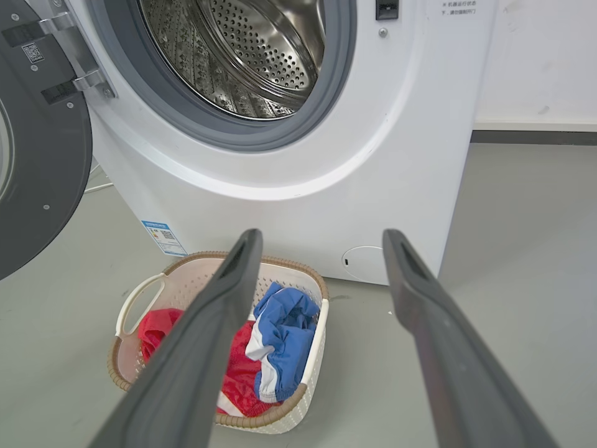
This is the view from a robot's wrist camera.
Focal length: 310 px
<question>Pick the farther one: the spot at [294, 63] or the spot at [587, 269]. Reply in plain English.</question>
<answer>The spot at [294, 63], I'd say.</answer>
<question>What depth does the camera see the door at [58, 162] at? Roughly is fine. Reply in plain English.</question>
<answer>18 in.</answer>
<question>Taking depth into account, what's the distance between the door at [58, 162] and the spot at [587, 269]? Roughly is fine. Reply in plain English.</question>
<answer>~37 in</answer>
